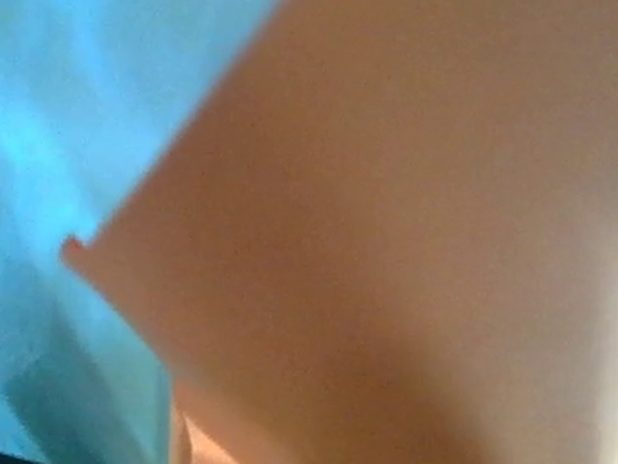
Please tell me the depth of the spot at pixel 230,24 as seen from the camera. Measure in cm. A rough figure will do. Roughly 7 centimeters.
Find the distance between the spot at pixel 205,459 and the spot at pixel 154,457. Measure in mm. Roughly 17 millimeters.
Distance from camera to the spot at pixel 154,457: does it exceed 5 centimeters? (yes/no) yes
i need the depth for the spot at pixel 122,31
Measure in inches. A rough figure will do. I'd say 3 inches.
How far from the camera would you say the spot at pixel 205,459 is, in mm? 106 millimeters, roughly.
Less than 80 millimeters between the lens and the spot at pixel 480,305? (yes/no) yes
